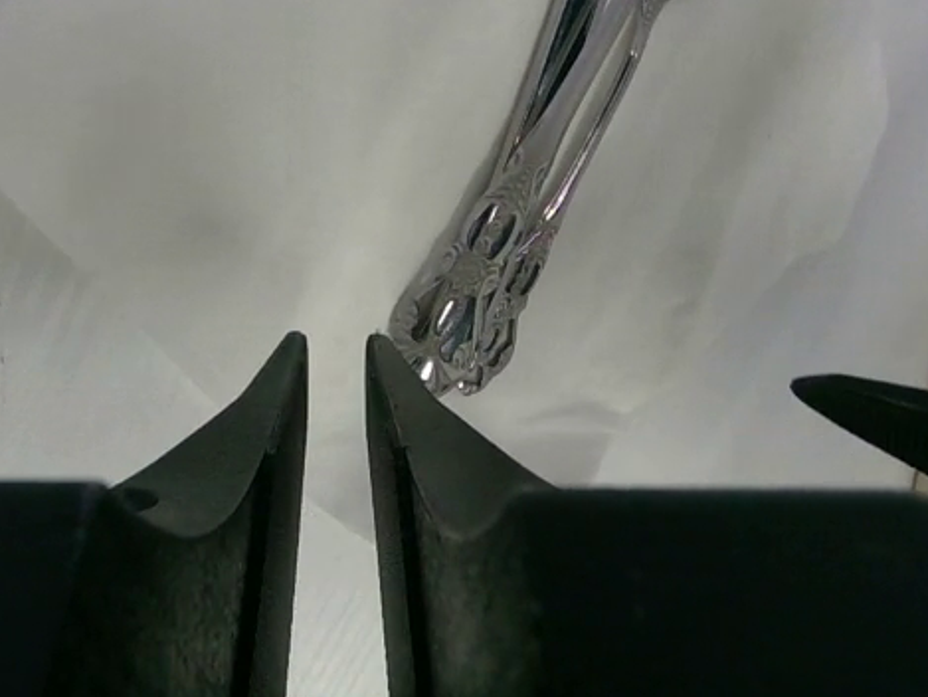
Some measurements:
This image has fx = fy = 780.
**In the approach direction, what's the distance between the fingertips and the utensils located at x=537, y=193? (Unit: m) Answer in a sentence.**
The approach-axis offset between the TCP and the utensils located at x=537, y=193 is 0.059 m.

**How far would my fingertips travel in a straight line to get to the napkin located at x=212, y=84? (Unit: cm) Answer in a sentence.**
The distance separating the napkin located at x=212, y=84 from the fingertips is 6.0 cm.

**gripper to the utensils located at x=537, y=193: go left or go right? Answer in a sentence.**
The lateral correction needed for the utensils located at x=537, y=193 is to the right.

